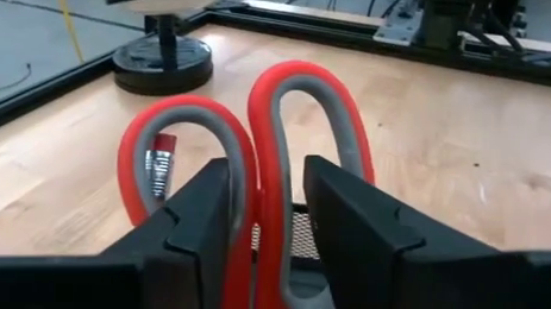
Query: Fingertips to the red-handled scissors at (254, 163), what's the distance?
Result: 0.3 cm
